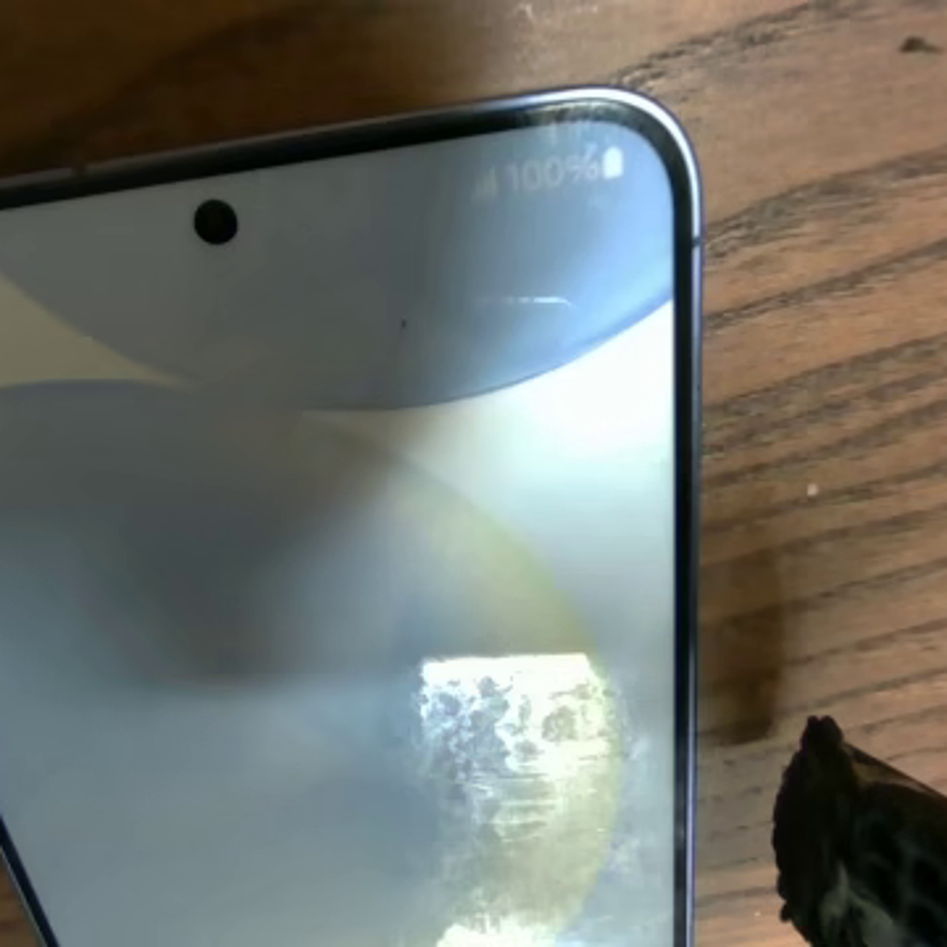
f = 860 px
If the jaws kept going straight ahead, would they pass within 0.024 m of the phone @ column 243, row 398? nope
